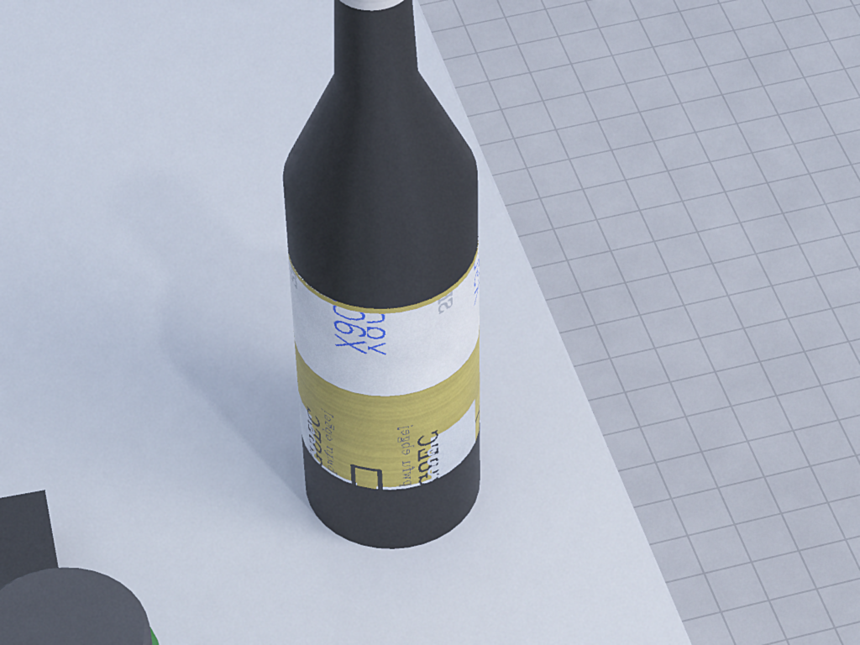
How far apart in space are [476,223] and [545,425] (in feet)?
0.56

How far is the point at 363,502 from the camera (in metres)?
1.27

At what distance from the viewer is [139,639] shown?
1.07m

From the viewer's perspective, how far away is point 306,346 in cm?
121.8

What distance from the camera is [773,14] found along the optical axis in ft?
8.41

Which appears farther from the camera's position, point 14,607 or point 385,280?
point 385,280

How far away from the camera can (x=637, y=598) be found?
126.8 cm

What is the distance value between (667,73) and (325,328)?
1358 millimetres

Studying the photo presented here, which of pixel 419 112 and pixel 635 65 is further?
pixel 635 65

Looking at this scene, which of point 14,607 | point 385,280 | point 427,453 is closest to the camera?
point 14,607

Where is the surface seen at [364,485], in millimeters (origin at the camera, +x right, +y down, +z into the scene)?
(-27, 68, 1259)

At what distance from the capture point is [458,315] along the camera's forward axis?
1201 mm

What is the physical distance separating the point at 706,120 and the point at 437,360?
1301 millimetres

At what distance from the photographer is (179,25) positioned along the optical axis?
1.51m

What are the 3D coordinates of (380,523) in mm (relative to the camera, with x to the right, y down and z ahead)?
(-21, 85, 1275)

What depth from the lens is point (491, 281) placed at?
1392 mm

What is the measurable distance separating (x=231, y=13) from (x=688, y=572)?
77.7 centimetres

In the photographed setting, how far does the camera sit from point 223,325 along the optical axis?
137.7 cm

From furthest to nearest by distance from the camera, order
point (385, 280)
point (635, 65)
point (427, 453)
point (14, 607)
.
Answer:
point (635, 65)
point (427, 453)
point (385, 280)
point (14, 607)

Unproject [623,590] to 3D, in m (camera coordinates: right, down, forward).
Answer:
(0.081, 0.113, 1.270)

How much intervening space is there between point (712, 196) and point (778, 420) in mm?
239

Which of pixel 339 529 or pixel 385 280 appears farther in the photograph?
pixel 339 529

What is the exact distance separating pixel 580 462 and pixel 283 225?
0.652 feet
